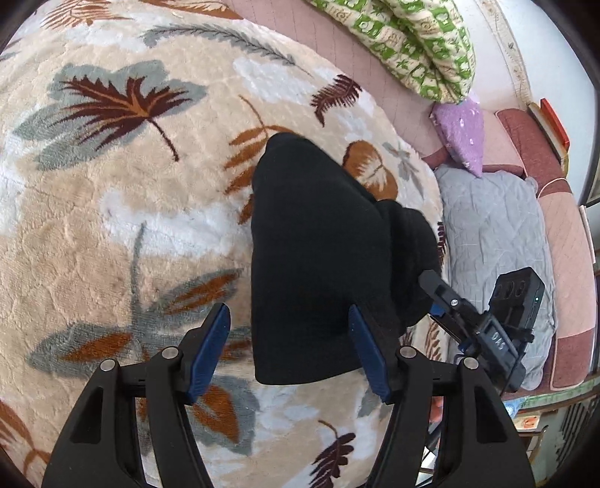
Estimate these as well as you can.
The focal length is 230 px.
the point at (x=181, y=354) depth	2.9 inches
dist the point at (x=181, y=354) to the point at (x=198, y=119)	6.6 inches
depth to the point at (x=227, y=371)	5.1 inches
far object the point at (x=167, y=130) vs the point at (x=123, y=220)	the point at (x=167, y=130)
farther object (the point at (x=198, y=119) | the point at (x=150, y=217))	the point at (x=198, y=119)
